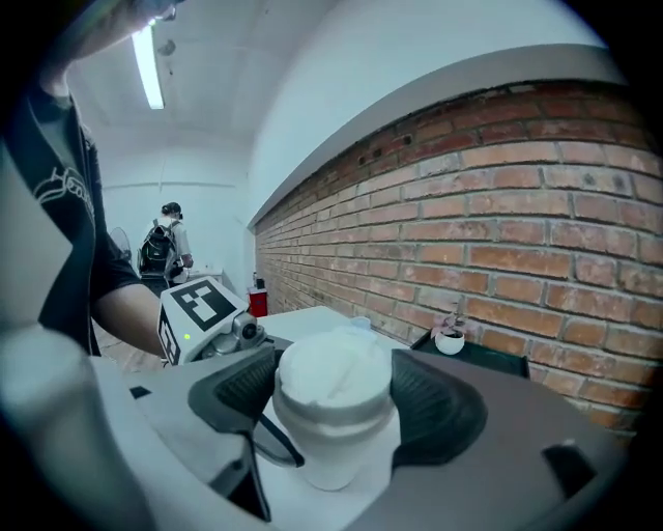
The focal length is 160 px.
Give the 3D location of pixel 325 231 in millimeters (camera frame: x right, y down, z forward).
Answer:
(-29, -174, 735)

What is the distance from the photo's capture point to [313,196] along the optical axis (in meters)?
0.81

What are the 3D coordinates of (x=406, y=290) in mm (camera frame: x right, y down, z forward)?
(212, 65, 417)

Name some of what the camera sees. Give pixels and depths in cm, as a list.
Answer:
- lid (335, 379): 7.6 cm

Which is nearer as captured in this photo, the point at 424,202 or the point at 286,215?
the point at 424,202

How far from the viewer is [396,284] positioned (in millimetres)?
444

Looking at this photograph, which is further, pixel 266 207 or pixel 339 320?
pixel 266 207

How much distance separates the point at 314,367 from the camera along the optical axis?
0.08 m

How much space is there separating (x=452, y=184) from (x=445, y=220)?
9.2 cm

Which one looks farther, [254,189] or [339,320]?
[254,189]

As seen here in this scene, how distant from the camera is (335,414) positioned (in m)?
0.06

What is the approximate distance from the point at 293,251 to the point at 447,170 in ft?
3.11

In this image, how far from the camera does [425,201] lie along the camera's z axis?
1.173ft

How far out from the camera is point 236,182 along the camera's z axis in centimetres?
207.6

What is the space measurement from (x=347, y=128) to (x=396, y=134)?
0.16 metres

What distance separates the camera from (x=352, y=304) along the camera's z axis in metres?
0.60

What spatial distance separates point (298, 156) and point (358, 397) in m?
0.84

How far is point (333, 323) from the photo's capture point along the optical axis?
1.885 feet
